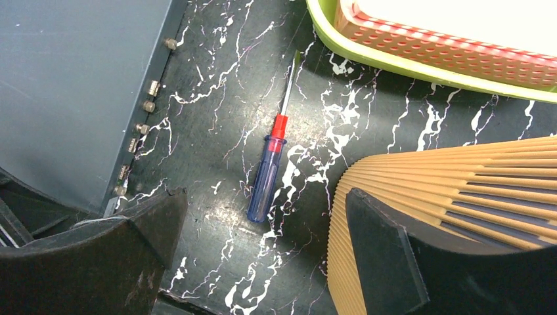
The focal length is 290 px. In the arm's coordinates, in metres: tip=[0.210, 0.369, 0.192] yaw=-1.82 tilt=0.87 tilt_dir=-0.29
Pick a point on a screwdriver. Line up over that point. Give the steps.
Screwdriver: pixel (261, 197)
Where the gripper would land: (262, 175)
Error right in the picture ≈ -0.001 m
Error up in the picture ≈ -0.024 m
Picture right, in the arm's axes = (cos(yaw), sin(yaw)) = (cos(-1.82), sin(-1.82)) = (-0.247, -0.969)
Picture up, in the arm's axes = (-sin(yaw), cos(yaw)) = (0.969, -0.247)
Move = error right · picture right + error up · picture up = -0.001 · (-0.247, -0.969) + (-0.024) · (0.969, -0.247) = (-0.023, 0.007) m
Target = tip + move = (0.210, 0.369) + (-0.023, 0.007) = (0.187, 0.376) m
Length of the move = √((-0.023)² + 0.007²) = 0.024 m
Lined up to begin with (within 0.02 m)? 0.024 ≥ 0.02, so no
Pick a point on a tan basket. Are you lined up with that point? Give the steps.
Tan basket: pixel (476, 189)
Where the gripper would land: (262, 175)
Error right in the picture ≈ 0.095 m
Error up in the picture ≈ 0.004 m
Picture right, in the arm's axes = (cos(yaw), sin(yaw)) = (cos(-1.82), sin(-1.82)) = (-0.247, -0.969)
Picture up, in the arm's axes = (-sin(yaw), cos(yaw)) = (0.969, -0.247)
Move = error right · picture right + error up · picture up = 0.095 · (-0.247, -0.969) + 0.004 · (0.969, -0.247) = (-0.020, -0.093) m
Target = tip + move = (0.210, 0.369) + (-0.020, -0.093) = (0.190, 0.276) m
Length of the move = √((-0.020)² + (-0.093)²) = 0.095 m
Lined up (within 0.02 m)? 0.095 ≥ 0.02, so no
